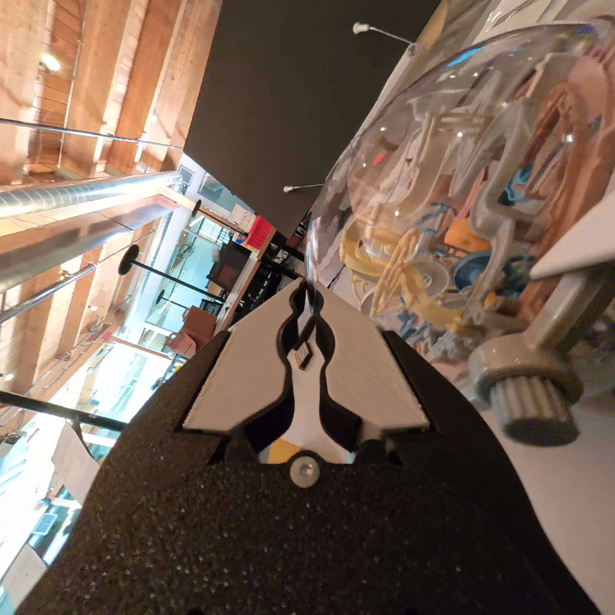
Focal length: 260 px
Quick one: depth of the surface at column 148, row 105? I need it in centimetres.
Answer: 430.8 centimetres
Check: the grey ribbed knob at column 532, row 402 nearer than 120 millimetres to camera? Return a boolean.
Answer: True
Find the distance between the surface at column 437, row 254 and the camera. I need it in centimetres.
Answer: 11.4 centimetres
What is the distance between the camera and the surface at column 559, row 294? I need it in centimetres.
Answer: 7.1 centimetres
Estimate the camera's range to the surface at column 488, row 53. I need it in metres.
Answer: 0.115 metres
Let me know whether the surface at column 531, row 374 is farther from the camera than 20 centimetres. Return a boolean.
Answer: False
